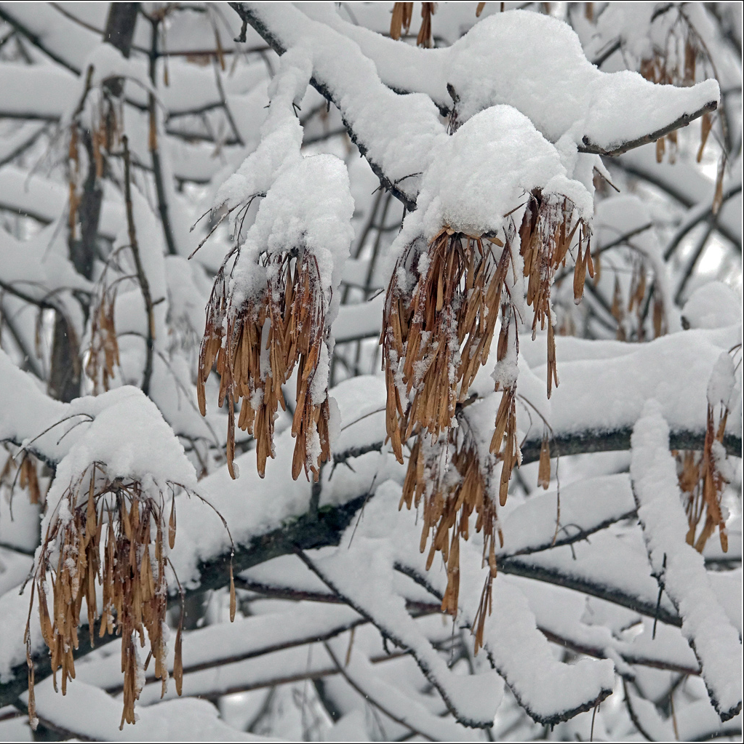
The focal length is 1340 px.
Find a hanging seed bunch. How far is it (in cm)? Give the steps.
Position in the image: (449, 363)
Edges: (446, 610), (537, 192)
Size in the image = √((537 - 446)² + (610 - 192)²) = 428 px
Actual size ≈ 24.2 cm
Depth = focal length · actual size / size in the image = 1340 · 24.2 / 428 = 75.8 cm
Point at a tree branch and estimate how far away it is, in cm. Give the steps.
Position in the image: (647, 137)
Edges: (580, 151), (716, 108)
Size in the image = √((716 - 580)² + (151 - 108)²) = 143 px
Actual size ≈ 8.4 cm
Depth = focal length · actual size / size in the image = 1340 · 8.4 / 143 = 78.7 cm
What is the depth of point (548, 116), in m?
0.841
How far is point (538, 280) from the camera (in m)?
0.747
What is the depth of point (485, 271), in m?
0.754
